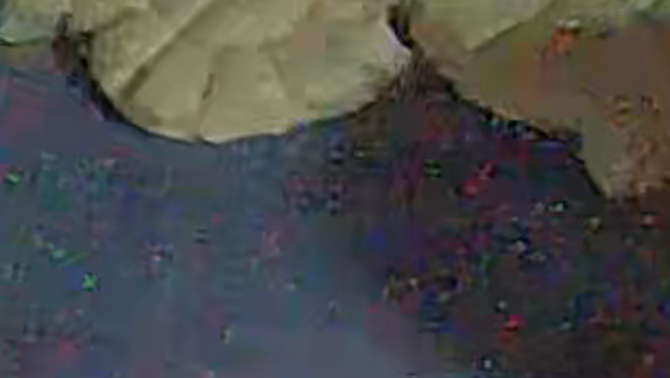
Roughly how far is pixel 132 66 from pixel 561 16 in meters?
0.208

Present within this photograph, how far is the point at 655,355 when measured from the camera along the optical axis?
0.588 m

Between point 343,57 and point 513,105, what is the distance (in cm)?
8.2

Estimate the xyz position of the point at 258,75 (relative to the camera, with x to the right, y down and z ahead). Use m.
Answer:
(-0.036, -0.053, 0.666)

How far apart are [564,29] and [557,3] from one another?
15 millimetres

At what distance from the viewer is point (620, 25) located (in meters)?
0.690

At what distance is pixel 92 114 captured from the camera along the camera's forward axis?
638 millimetres

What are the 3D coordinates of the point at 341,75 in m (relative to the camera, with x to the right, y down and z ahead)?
(0.003, -0.053, 0.674)

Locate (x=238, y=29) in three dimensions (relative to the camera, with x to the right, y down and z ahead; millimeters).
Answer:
(-46, -76, 677)

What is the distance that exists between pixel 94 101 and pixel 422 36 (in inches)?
6.32

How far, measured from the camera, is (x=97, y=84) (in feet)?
2.122

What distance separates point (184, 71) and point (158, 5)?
39 mm

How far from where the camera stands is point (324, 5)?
27.15 inches

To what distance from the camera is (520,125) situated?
2.162ft

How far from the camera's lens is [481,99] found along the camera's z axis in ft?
2.195

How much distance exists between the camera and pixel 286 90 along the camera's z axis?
2.183ft

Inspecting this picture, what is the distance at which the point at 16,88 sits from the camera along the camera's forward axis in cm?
63.1

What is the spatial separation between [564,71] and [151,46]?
19.3 cm
